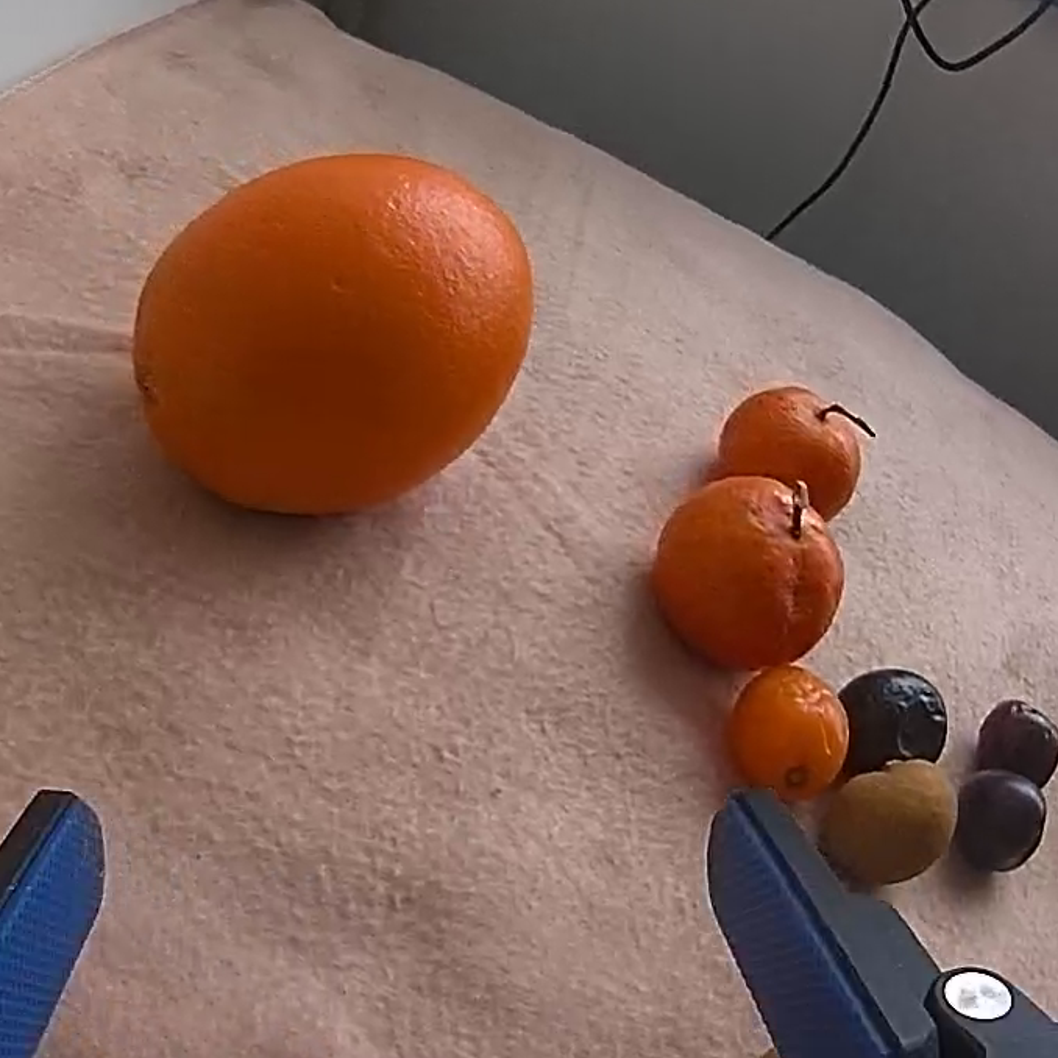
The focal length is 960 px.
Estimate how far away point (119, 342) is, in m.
0.192
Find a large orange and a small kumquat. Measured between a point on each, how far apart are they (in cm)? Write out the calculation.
Large orange: at (336, 330), depth ≈ 15.0 cm
Small kumquat: at (788, 731), depth ≈ 17.0 cm
Offset across the image ≈ 10.9 cm
Depth offset = 17.0 - 15.0 = 2.0 cm
Straight-line distance = √(offset across the image² + depth offset²) = √(10.9² + 2.0²) = 11.1 cm
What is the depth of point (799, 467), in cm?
21.6
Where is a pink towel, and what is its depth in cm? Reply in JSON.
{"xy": [269, 993], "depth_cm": 12.4}
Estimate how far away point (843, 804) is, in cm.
17.2
